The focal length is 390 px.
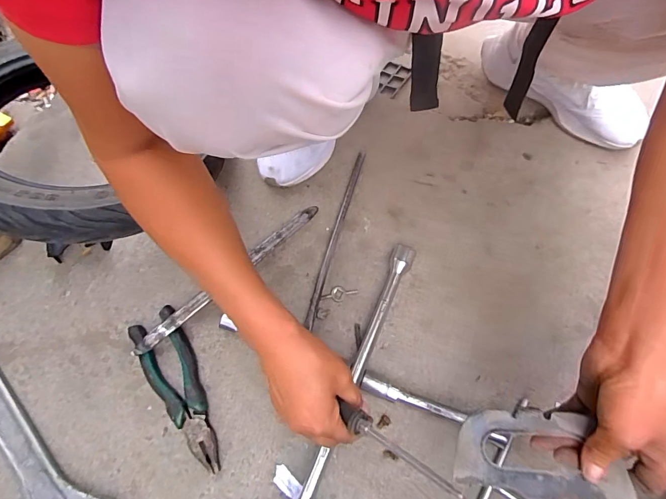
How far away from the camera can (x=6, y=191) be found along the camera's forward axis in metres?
0.40

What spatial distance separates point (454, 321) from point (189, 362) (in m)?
0.33

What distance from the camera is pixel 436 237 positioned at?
537 millimetres

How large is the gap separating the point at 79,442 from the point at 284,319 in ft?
0.98

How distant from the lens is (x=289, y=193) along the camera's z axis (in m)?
0.56

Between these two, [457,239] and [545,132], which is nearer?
[457,239]

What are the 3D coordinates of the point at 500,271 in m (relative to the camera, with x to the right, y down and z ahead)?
(0.222, 0.029, 0.521)

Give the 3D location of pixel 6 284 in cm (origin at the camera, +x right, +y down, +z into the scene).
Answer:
(-43.3, 4.6, 51.5)

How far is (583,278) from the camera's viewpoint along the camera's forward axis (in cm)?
50.4

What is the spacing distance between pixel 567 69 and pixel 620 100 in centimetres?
8.2

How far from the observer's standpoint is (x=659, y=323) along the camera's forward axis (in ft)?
0.93

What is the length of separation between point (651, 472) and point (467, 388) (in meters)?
0.18

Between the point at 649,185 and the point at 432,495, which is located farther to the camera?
the point at 432,495

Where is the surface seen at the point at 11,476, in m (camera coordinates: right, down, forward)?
(-0.349, 0.246, 0.433)

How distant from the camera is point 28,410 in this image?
45.3cm

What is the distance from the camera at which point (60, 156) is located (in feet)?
1.90

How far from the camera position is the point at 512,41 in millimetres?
566

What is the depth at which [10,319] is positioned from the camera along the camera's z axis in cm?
49.3

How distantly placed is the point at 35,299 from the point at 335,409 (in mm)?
420

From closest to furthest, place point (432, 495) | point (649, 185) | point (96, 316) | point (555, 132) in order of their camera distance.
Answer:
point (649, 185) < point (432, 495) < point (96, 316) < point (555, 132)

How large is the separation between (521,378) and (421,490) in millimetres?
172

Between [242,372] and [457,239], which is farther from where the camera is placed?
[457,239]

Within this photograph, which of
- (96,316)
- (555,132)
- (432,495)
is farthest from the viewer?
(555,132)
